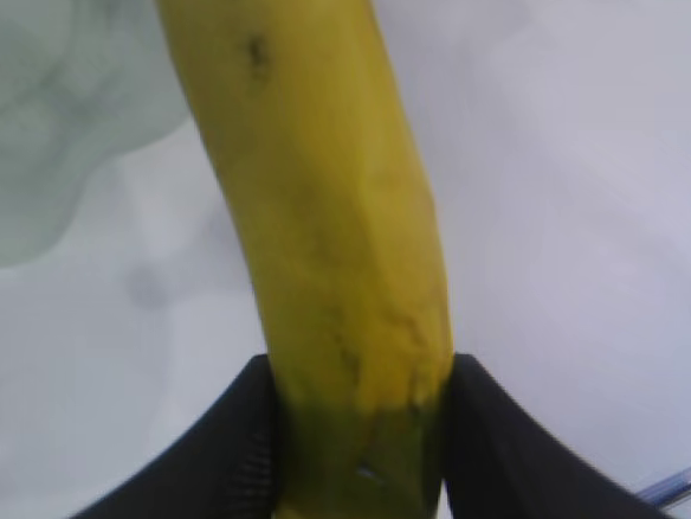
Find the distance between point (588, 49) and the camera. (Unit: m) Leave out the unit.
0.256

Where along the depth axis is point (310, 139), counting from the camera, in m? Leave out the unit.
0.074

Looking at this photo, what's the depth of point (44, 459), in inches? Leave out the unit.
9.6

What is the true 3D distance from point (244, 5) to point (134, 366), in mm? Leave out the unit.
203

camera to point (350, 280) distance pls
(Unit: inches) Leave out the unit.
3.1

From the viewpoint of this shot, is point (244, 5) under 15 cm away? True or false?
true

